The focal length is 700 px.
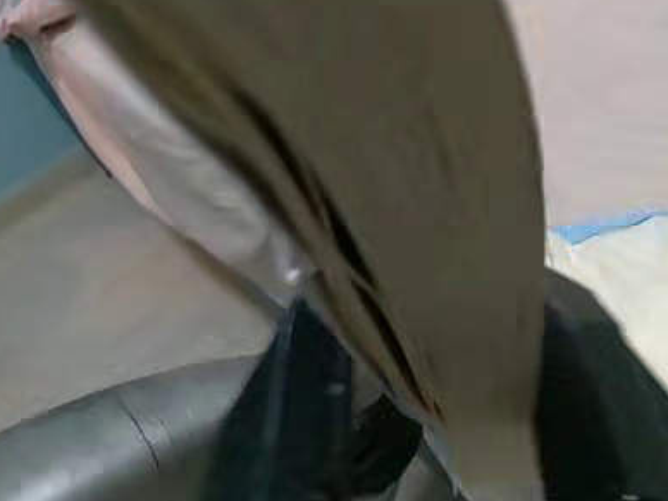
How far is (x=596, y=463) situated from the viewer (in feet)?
0.24

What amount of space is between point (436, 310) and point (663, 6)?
1.980 feet

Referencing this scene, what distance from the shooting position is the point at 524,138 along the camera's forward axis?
6.4cm

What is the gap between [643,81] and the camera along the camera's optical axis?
1.685ft

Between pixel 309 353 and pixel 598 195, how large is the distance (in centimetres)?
42.0

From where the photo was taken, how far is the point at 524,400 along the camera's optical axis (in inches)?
3.39

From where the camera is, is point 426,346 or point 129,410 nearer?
point 426,346

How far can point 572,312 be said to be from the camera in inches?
3.18

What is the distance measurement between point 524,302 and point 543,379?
0.45 inches

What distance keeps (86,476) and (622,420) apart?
0.35 meters

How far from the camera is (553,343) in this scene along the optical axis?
80 mm

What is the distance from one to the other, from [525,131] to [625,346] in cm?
3.2

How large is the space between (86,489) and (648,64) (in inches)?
19.05

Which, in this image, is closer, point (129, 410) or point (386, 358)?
point (386, 358)

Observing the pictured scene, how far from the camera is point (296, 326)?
0.08 meters

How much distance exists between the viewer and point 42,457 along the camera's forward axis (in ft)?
1.22

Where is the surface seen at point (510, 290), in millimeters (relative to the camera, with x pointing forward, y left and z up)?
(75, -19, -4)

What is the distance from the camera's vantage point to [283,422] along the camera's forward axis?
0.07m

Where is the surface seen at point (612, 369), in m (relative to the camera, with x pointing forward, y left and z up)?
(0.076, -0.031, -0.013)

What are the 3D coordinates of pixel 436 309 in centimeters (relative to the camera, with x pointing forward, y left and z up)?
(7.5, -1.1, -0.6)
